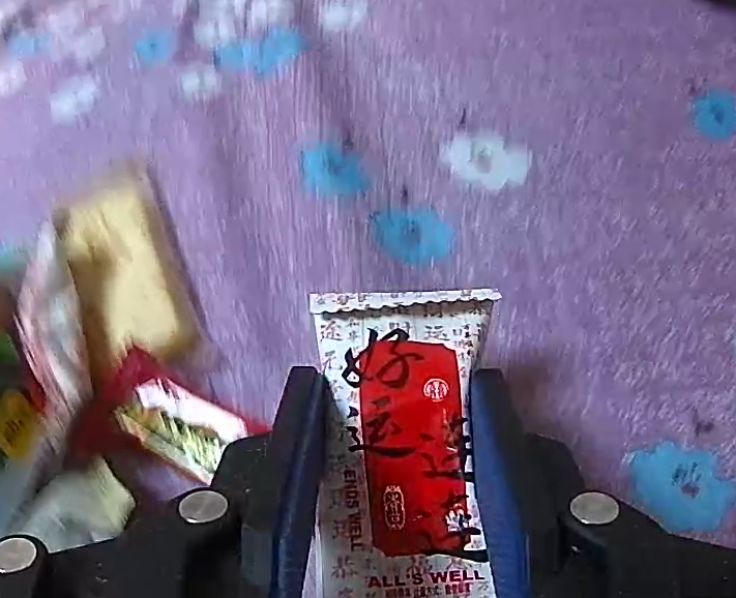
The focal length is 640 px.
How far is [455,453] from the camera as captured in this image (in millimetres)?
115

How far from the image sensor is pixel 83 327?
0.18 meters

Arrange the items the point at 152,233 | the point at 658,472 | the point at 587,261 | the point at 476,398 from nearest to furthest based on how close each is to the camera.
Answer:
the point at 476,398, the point at 658,472, the point at 587,261, the point at 152,233

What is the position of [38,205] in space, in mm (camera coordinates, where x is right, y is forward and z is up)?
(-130, 225, 34)

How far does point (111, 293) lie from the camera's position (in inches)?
7.24

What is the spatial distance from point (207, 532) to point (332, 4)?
0.23m

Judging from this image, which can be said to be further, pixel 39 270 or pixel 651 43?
pixel 651 43

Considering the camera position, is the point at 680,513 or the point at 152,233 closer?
the point at 680,513

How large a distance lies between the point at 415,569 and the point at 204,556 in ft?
0.16

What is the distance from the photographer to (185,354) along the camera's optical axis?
0.18 m

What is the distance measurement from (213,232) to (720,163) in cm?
16.4

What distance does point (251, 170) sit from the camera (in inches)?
8.15

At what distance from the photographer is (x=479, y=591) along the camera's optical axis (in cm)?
10.9

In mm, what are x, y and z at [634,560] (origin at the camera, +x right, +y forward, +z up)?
(33, 71, -34)

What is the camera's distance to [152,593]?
2.63 inches

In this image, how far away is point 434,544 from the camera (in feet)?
0.37

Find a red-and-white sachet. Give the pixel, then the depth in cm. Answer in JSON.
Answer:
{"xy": [405, 458], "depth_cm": 11.6}
